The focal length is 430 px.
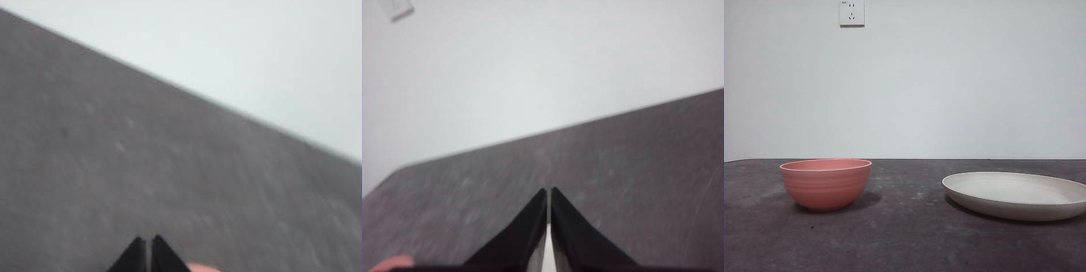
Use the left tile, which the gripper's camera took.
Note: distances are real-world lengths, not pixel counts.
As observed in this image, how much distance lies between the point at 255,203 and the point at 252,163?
0.10m

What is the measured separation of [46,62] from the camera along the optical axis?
630 millimetres

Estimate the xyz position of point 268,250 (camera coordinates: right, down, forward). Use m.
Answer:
(0.111, 0.146, 0.552)

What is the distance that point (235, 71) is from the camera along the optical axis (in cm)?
79.3

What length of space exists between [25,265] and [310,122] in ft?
2.18

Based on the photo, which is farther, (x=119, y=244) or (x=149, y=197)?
(x=149, y=197)

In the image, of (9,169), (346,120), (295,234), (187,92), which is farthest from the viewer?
(346,120)

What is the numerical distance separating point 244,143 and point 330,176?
0.653 feet

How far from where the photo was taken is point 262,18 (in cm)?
74.2

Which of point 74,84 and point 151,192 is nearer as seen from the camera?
point 151,192

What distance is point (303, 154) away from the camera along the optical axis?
2.803ft

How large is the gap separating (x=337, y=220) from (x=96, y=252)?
0.46 metres

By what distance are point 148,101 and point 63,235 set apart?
1.116ft

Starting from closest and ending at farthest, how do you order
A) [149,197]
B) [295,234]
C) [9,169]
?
[9,169] → [149,197] → [295,234]

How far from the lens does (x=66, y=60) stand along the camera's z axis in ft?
2.19

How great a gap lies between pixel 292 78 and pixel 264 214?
0.31 meters

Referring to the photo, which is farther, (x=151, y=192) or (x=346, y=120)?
(x=346, y=120)

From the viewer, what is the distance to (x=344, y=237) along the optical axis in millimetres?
680

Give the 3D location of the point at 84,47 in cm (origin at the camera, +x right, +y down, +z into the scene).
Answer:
(-16.4, -15.1, 73.0)

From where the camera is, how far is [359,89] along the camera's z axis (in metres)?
0.84

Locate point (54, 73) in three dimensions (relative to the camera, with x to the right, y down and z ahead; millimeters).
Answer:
(-184, -91, 618)

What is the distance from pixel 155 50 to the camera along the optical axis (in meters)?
0.75

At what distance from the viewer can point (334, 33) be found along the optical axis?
771mm
